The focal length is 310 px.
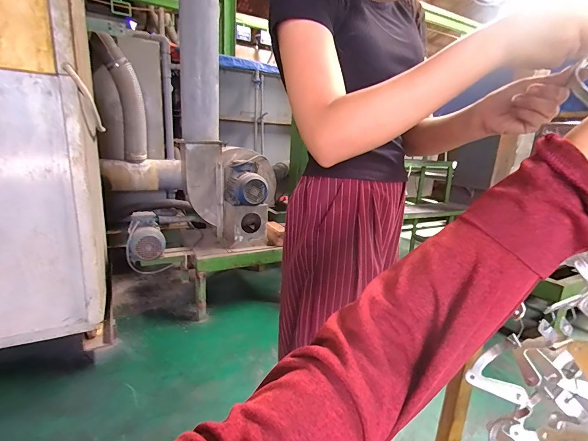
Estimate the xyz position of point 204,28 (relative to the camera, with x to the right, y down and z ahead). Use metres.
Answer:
(-0.447, -0.959, 1.542)

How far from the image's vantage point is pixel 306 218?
53.8 cm

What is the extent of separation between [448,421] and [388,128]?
1.812 feet

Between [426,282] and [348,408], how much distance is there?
97 millimetres

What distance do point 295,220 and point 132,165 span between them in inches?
65.47

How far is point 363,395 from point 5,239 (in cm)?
128.5

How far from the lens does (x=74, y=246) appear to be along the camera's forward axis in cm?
112.1

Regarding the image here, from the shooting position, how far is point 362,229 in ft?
1.702

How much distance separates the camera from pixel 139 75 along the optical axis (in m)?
2.008

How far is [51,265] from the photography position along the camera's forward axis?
1.086m

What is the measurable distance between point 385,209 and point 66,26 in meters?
1.167

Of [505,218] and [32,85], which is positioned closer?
[505,218]

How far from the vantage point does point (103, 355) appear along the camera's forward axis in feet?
4.363

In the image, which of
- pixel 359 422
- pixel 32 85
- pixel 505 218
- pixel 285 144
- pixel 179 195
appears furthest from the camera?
pixel 285 144

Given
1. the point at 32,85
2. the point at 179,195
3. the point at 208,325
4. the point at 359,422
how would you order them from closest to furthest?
the point at 359,422
the point at 32,85
the point at 208,325
the point at 179,195

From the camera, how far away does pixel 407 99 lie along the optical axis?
0.356m

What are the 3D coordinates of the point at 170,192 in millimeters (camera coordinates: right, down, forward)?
(-863, -196, 2166)

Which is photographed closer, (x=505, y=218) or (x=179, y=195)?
(x=505, y=218)

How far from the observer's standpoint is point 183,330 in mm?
1530

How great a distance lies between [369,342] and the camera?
0.677ft

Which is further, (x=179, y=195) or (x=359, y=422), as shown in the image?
(x=179, y=195)

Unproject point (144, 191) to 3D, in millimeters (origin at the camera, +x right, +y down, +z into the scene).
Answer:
(-968, -187, 2002)

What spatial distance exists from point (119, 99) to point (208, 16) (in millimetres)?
773
